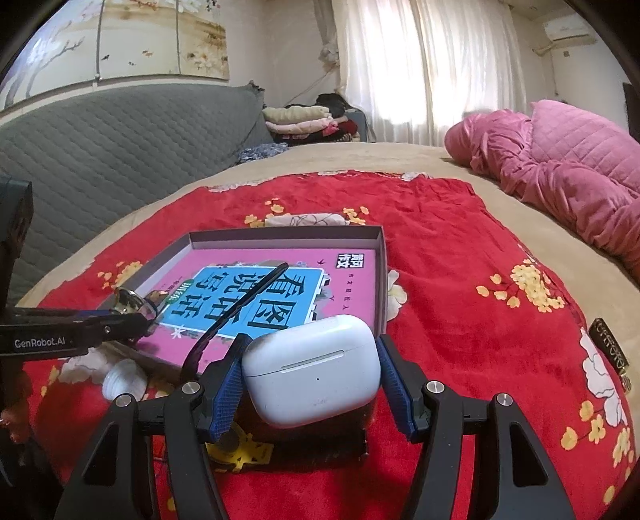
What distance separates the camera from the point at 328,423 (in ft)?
0.434

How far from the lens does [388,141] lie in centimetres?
236.3

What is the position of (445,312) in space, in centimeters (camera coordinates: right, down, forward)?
(11.7, 3.4, 19.8)

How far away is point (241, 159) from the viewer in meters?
1.308

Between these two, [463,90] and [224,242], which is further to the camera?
[463,90]

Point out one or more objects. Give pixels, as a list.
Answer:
- black watch strap (240,304)
- pink quilt (560,160)

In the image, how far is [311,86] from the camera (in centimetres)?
215.8

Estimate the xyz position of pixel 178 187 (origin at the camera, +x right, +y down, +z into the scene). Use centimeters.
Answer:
(-60.5, -38.4, 92.1)

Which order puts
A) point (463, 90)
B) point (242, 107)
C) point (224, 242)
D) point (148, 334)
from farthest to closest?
point (463, 90)
point (242, 107)
point (224, 242)
point (148, 334)

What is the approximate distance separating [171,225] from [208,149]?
0.842 metres

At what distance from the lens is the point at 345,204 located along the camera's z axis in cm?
44.5

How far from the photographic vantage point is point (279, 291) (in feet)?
0.816

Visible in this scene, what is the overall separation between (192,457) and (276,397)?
0.046 metres

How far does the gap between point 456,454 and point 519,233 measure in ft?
1.501

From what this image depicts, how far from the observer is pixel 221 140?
1.173 metres

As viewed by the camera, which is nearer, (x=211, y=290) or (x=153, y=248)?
(x=211, y=290)

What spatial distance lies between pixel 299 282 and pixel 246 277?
65 millimetres

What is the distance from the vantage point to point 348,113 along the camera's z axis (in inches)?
84.69
